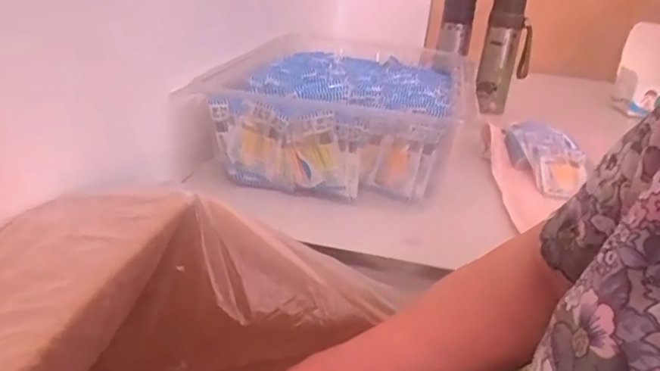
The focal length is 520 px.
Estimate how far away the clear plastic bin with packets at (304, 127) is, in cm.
80.4
